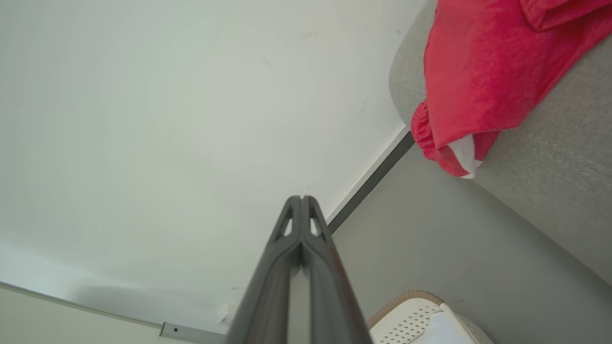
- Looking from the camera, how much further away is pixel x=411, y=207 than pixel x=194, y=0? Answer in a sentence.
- Along the optical axis, pixel x=411, y=207 is offset behind pixel x=194, y=0 by 13.7 cm.
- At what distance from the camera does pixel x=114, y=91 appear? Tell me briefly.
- Pixel x=114, y=91 sits 60.0 cm from the camera.
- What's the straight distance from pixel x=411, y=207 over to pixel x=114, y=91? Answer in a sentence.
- The actual distance between pixel x=411, y=207 and pixel x=114, y=91 is close to 80.7 cm.
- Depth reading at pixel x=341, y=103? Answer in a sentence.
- From the look of it, pixel x=341, y=103 is 69.0 cm from the camera.
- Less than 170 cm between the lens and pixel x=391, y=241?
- yes
